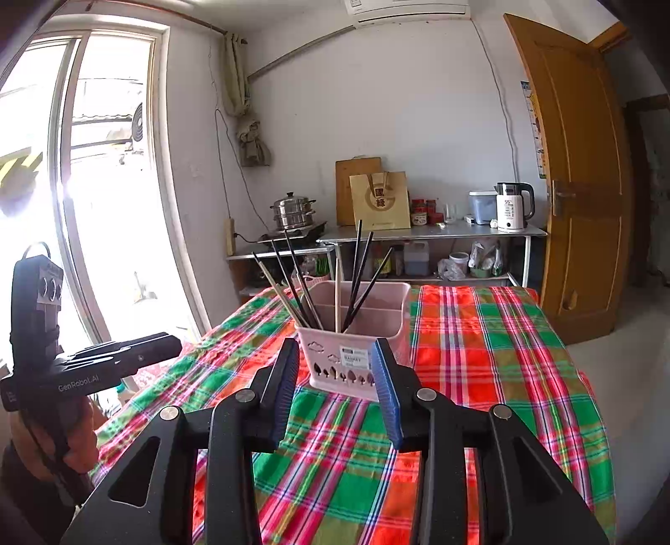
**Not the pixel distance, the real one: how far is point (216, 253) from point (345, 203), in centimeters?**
89.0 cm

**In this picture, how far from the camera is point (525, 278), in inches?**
41.3 in

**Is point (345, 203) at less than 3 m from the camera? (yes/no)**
yes

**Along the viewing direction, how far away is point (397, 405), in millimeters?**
76 mm

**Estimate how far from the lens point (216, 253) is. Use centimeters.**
148.5 cm

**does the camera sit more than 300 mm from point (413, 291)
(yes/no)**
yes

